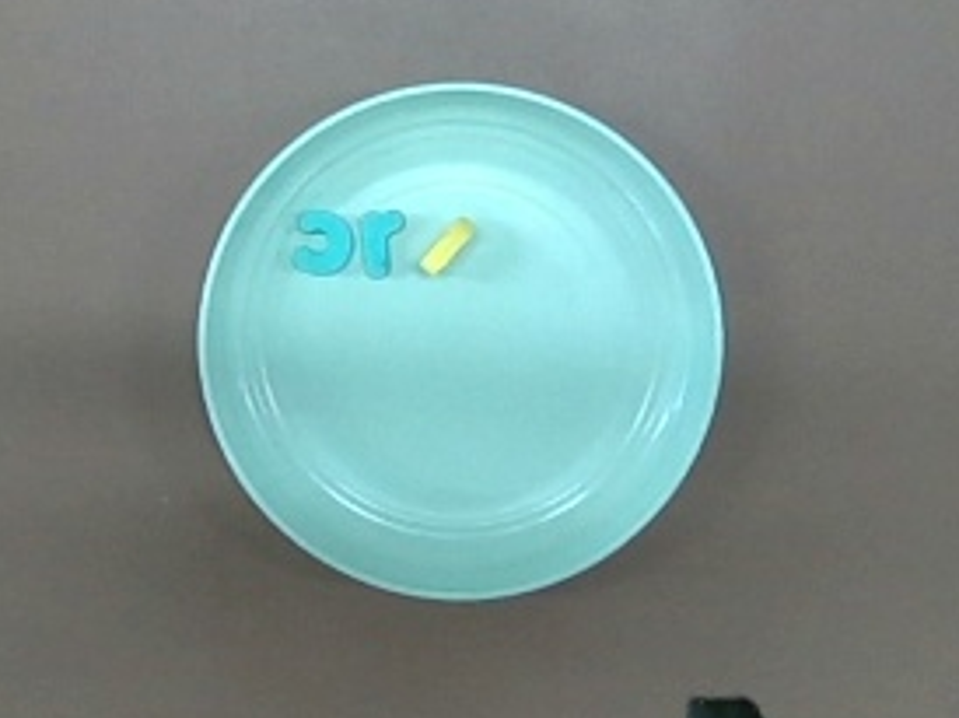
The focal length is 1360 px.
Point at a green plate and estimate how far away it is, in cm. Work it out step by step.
Location: (470, 429)
Edges: (201, 341), (722, 341)
Apparent size = 722 - 201 = 521 px
True size ≈ 19.7 cm
Depth = focal length * true size / apparent size = 1360 * 19.7 / 521 = 51.4 cm
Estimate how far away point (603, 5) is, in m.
0.53
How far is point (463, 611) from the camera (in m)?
0.55
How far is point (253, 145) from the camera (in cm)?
53.5
